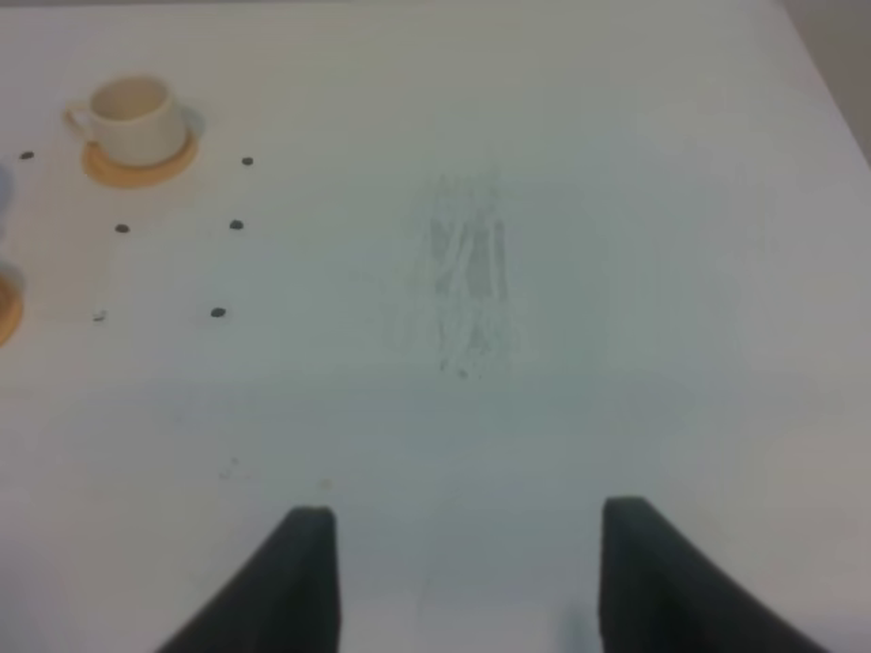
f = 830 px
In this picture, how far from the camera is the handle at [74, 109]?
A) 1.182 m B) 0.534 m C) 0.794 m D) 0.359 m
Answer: B
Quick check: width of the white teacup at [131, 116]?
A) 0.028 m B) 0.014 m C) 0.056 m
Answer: C
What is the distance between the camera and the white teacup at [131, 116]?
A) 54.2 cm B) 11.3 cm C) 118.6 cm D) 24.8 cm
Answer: A
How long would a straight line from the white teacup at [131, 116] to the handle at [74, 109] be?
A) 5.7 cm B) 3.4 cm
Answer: B
